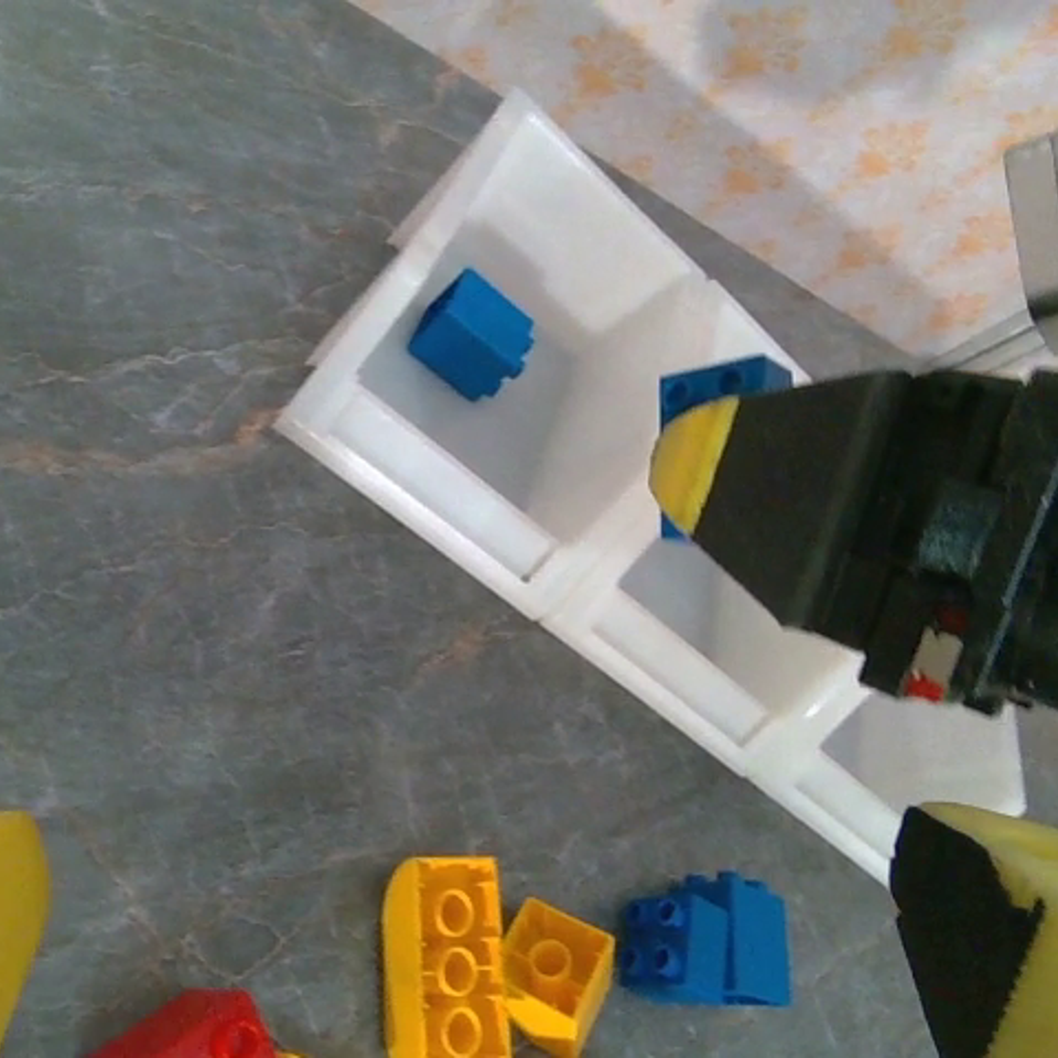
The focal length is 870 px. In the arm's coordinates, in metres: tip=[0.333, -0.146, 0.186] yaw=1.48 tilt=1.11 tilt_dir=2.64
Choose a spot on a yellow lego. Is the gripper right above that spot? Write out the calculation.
Yellow lego: at (446, 990)
Going straight down, the gripper lands at: (38, 941)
Gap right in the picture ≈ 0.110 m
Gap up in the picture ≈ -0.010 m
Picture right, in the arm's axes = (cos(yaw), sin(yaw)) = (cos(1.48), sin(1.48)) = (0.091, 0.996)
Picture up, in the arm's axes = (-sin(yaw), cos(yaw)) = (-0.996, 0.091)
Move = gap right × picture right + gap up × picture up = 0.110 × (0.091, 0.996) + (-0.010) × (-0.996, 0.091) = (0.020, 0.109) m
New position = tip + move = (0.333, -0.146) + (0.020, 0.109) = (0.353, -0.037) m
Distance to move = √(0.020² + 0.109²) = 0.111 m
Lined up (within 0.02 m)? 0.111 ≥ 0.02, so no
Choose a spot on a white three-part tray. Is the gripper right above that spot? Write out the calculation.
White three-part tray: at (523, 483)
Going straight down, the gripper lands at: (38, 941)
Gap right in the picture ≈ 0.161 m
Gap up in the picture ≈ 0.188 m
Picture right, in the arm's axes = (cos(yaw), sin(yaw)) = (cos(1.48), sin(1.48)) = (0.091, 0.996)
Picture up, in the arm's axes = (-sin(yaw), cos(yaw)) = (-0.996, 0.091)
Move = gap right × picture right + gap up × picture up = 0.161 × (0.091, 0.996) + 0.188 × (-0.996, 0.091) = (-0.173, 0.177) m
New position = tip + move = (0.333, -0.146) + (-0.173, 0.177) = (0.160, 0.031) m
Distance to move = √((-0.173)² + 0.177²) = 0.248 m
Lined up (within 0.02 m)? 0.248 ≥ 0.02, so no
